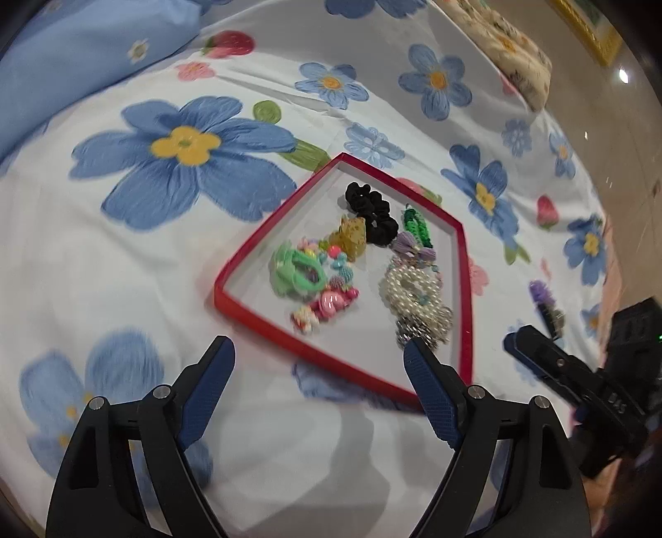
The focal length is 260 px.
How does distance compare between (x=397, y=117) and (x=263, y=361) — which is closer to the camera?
(x=263, y=361)

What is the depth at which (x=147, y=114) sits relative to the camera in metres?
0.239

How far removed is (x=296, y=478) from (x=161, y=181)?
10.19 inches

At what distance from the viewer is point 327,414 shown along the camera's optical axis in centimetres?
12.2

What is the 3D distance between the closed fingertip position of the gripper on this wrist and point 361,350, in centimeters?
7.4

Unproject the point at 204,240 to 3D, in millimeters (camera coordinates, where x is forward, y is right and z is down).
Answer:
(185, -90, -25)

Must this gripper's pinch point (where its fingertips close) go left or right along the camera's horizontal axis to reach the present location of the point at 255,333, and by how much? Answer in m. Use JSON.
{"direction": "left", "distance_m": 0.043}

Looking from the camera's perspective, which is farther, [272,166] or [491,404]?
[272,166]

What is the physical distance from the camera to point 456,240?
335mm

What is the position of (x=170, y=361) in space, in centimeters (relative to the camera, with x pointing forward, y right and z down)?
(10.0, -7.0, 4.2)

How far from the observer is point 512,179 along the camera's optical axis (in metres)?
0.502

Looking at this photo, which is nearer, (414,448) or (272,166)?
(414,448)

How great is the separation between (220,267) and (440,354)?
20.8 cm

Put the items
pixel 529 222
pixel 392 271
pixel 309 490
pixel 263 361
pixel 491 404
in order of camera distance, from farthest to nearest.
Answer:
pixel 529 222 → pixel 392 271 → pixel 263 361 → pixel 309 490 → pixel 491 404

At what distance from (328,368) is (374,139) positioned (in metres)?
0.398

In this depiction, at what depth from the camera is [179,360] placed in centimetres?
10.5

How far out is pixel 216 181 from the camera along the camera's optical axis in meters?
0.231

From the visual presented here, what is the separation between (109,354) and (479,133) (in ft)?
2.309

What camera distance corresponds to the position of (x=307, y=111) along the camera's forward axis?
1.237 ft

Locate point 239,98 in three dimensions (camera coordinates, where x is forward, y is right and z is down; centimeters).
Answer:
(33.0, -12.9, -28.2)

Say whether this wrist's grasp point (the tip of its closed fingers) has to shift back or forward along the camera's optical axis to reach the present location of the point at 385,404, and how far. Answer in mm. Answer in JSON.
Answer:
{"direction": "forward", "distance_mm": 36}

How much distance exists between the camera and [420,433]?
0.129 metres

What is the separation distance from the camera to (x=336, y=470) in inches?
3.77

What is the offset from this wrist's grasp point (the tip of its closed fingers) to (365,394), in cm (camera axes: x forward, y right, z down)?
(3.6, 3.3, 5.3)

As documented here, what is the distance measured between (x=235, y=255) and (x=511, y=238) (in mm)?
602

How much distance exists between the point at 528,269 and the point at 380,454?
1.893ft

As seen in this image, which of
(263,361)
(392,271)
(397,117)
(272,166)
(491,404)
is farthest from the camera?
(397,117)
